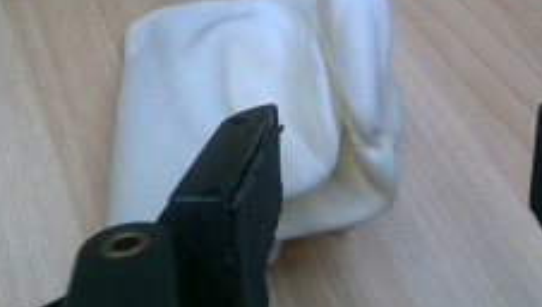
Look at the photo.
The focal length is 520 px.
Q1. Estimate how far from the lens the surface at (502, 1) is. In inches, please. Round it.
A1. 8 in.

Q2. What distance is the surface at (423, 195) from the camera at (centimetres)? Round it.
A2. 17 cm.

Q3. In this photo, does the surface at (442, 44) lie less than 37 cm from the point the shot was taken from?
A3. Yes.

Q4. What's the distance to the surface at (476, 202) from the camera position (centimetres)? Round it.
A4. 17 cm.

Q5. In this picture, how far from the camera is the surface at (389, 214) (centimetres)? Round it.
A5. 17 cm.

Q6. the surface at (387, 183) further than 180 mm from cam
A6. No.

